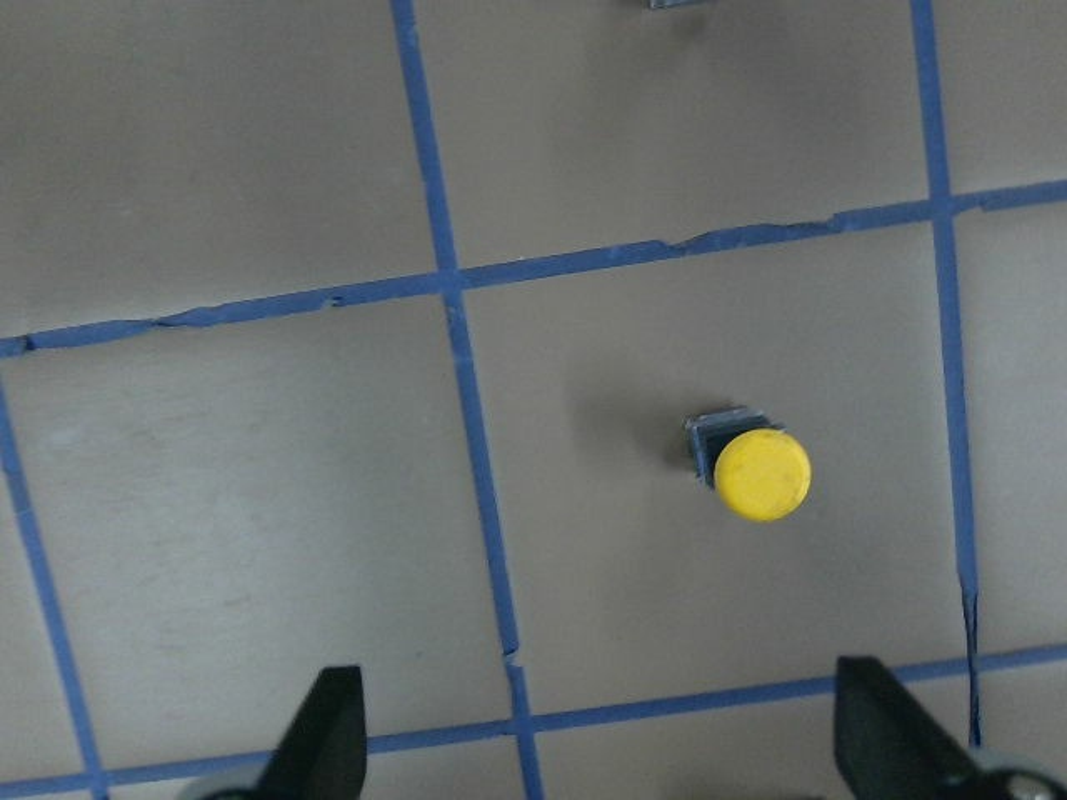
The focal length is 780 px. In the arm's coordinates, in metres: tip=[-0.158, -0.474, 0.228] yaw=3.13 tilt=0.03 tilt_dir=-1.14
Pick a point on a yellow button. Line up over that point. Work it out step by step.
Yellow button: pixel (764, 467)
Where the gripper would land: (567, 474)
Gap right in the picture ≈ 0.079 m
Gap up in the picture ≈ 0.016 m
Picture right, in the arm's axes = (cos(yaw), sin(yaw)) = (cos(3.13), sin(3.13)) = (-1.000, 0.012)
Picture up, in the arm's axes = (-sin(yaw), cos(yaw)) = (-0.012, -1.000)
Move = gap right × picture right + gap up × picture up = 0.079 × (-1.000, 0.012) + 0.016 × (-0.012, -1.000) = (-0.079, -0.015) m
Goal = tip + move = (-0.158, -0.474) + (-0.079, -0.015) = (-0.237, -0.489) m
Distance to move = √((-0.079)² + (-0.015)²) = 0.080 m
Already lined up (within 0.02 m)? 0.080 ≥ 0.02, so no
